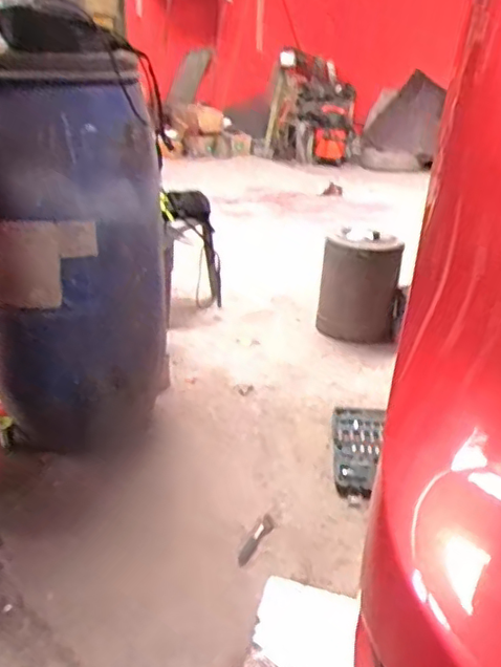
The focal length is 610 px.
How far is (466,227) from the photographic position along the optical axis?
0.405 metres

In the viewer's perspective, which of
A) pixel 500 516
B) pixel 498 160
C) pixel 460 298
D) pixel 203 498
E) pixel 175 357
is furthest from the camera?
pixel 175 357

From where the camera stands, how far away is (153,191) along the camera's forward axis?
162.3 cm

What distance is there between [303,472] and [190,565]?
18.12 inches

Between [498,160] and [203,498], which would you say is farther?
[203,498]

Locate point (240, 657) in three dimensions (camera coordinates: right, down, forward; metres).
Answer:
(-0.018, 0.594, 1.121)

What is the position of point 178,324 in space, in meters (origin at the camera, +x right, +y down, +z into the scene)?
(-0.331, -0.041, 2.836)

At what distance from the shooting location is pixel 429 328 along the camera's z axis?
0.444 metres

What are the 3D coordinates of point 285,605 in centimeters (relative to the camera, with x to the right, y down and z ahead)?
(6.9, 53.6, 120.4)

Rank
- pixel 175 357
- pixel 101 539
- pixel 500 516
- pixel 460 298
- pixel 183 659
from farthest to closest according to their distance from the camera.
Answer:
pixel 175 357
pixel 101 539
pixel 183 659
pixel 500 516
pixel 460 298

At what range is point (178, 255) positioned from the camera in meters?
2.687

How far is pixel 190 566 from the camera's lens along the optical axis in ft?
4.189

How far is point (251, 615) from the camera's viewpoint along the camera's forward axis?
3.911ft

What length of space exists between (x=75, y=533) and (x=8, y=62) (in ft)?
3.758

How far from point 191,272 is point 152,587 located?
5.743 ft

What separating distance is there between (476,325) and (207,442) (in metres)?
1.374

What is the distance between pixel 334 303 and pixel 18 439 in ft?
4.357

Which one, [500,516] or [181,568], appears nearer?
[500,516]

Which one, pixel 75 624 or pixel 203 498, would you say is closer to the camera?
pixel 75 624

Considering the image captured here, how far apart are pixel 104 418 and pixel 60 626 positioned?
1.989 feet

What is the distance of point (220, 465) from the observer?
1.651m

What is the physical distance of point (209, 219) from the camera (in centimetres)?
281.5

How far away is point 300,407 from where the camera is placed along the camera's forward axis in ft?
6.616
